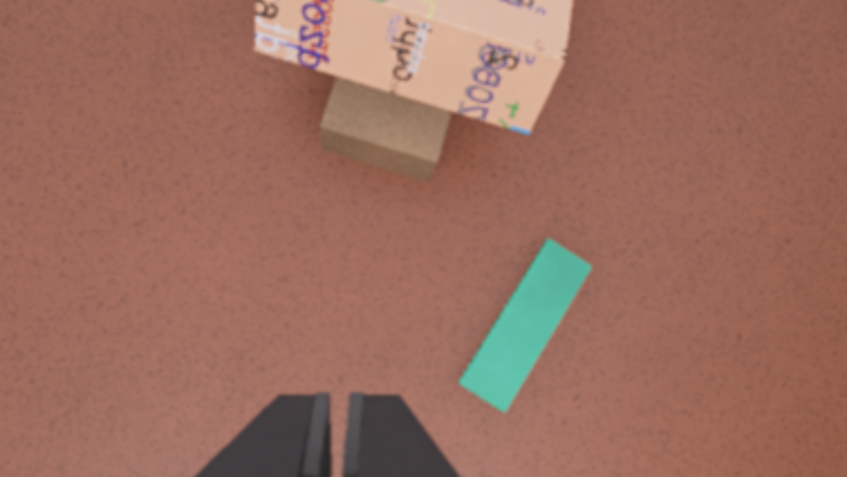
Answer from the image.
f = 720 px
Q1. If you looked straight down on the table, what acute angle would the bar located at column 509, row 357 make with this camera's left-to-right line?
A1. 58 deg

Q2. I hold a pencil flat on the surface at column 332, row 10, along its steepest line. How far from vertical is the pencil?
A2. 25 deg

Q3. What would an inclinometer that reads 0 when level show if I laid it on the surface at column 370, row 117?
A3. 0 deg

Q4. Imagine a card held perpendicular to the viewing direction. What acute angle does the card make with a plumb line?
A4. 77 deg

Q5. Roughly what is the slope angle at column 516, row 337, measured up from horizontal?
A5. 0 deg

